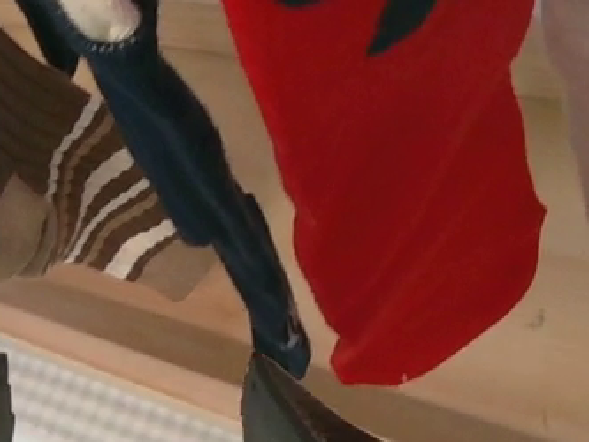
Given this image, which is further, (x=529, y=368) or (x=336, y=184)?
(x=529, y=368)

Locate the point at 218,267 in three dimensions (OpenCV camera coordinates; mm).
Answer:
(-43, 26, 425)

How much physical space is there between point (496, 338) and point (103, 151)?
0.21m

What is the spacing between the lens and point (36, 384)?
419 mm

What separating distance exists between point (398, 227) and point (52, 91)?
0.14 metres

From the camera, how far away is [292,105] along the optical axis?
0.12 m

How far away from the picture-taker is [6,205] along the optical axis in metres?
0.23

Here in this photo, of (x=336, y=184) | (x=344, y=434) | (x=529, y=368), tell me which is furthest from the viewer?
(x=529, y=368)

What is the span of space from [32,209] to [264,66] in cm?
15.2

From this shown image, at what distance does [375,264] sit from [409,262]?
0.059 feet

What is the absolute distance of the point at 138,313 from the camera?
1.387 ft

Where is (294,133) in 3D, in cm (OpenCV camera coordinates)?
(-0.1, -1.4, 12.9)

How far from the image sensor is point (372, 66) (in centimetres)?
13.3

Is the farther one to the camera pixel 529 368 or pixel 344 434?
pixel 529 368

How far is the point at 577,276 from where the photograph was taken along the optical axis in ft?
1.29

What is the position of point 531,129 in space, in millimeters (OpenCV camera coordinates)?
(118, -46, 429)

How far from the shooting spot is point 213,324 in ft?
1.35

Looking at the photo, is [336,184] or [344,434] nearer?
[344,434]

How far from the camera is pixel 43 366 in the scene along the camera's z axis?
0.42 meters

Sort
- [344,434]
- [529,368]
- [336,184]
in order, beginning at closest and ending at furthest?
[344,434], [336,184], [529,368]

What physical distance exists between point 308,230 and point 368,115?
2.7 centimetres

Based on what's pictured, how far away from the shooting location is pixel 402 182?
170mm

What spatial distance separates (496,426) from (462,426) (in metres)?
0.01
